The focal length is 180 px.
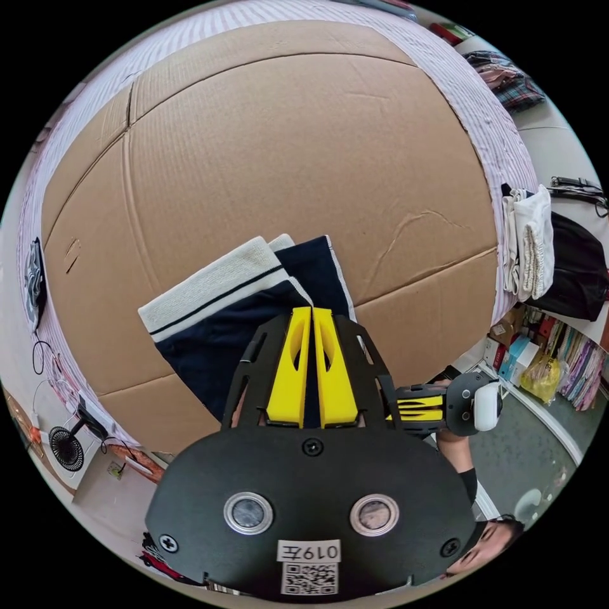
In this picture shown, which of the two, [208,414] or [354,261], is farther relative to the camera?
[208,414]

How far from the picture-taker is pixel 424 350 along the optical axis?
16.93 inches

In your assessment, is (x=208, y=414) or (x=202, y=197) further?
(x=208, y=414)

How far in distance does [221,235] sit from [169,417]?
0.620 m

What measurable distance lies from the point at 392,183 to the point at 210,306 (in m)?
0.426

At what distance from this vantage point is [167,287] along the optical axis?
0.970 ft

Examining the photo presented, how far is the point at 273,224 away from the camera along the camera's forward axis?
29.2cm

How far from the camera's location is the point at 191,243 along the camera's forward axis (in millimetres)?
280

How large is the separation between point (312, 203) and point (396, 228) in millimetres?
179

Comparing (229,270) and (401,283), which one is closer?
(229,270)

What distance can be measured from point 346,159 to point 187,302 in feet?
1.300

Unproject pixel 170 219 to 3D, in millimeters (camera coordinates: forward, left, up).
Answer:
(258, 264, 175)

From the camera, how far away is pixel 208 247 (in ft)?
0.946

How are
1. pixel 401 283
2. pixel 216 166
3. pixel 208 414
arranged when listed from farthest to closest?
pixel 208 414 > pixel 401 283 > pixel 216 166

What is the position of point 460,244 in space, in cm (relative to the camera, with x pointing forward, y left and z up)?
(34.6, -40.4, 17.1)

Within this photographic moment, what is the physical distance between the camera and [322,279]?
0.989 feet

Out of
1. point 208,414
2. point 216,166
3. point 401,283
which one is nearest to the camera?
point 216,166

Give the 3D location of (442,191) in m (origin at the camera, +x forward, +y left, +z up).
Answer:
(0.299, -0.328, 0.285)

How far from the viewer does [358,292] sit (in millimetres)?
352

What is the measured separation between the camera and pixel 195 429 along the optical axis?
1.521 feet

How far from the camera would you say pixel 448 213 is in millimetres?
318

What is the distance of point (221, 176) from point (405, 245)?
1.280ft

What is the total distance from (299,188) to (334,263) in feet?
0.501
